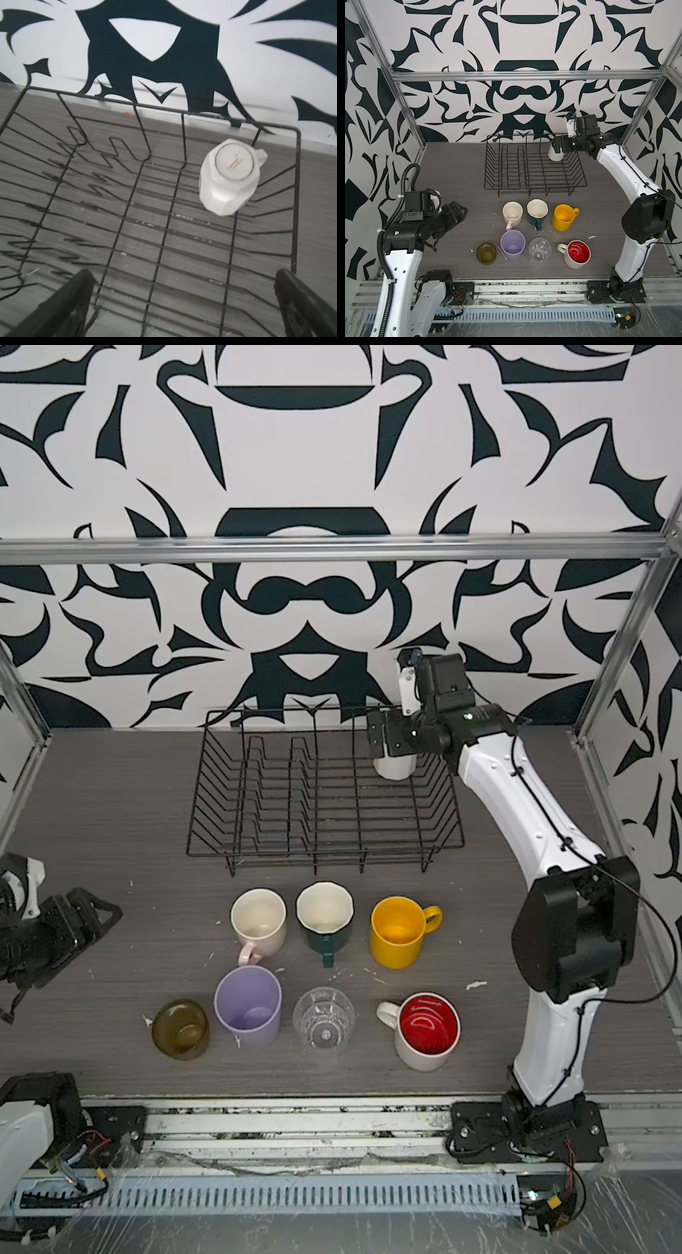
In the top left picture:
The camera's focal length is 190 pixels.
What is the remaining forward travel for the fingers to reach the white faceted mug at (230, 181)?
12.6 cm
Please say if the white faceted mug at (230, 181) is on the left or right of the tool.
Right
